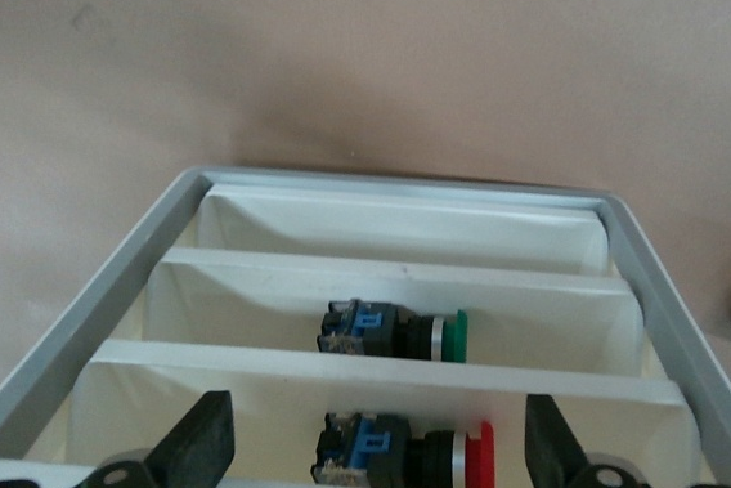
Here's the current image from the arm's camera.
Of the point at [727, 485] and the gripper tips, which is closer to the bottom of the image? the point at [727, 485]
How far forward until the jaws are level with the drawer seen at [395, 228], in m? 0.168 meters
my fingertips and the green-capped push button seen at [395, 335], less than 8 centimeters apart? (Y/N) N
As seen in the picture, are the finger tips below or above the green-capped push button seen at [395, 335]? below
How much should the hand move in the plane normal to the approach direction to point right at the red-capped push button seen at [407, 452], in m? 0.009 meters right, 0.038 meters down
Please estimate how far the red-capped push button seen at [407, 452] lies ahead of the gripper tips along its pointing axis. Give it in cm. 4.9 centimeters
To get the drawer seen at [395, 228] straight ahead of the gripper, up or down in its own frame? up
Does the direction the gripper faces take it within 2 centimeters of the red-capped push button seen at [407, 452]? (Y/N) N
